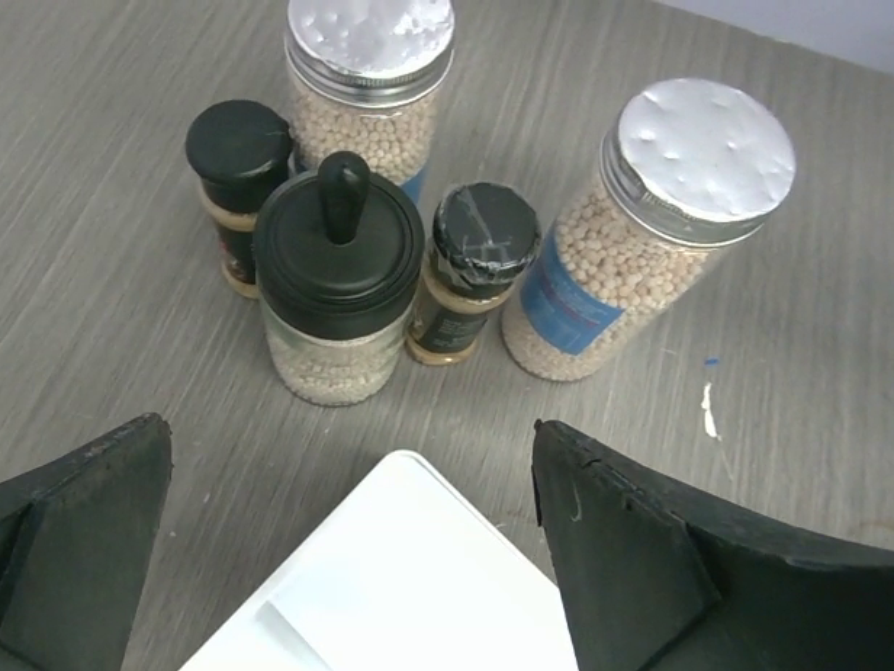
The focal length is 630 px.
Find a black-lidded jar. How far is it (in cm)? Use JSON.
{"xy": [340, 228], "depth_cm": 21.0}
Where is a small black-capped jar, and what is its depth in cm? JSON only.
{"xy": [485, 224], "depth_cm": 23.2}
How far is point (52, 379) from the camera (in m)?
0.31
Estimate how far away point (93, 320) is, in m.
0.32
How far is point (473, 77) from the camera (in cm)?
39.6
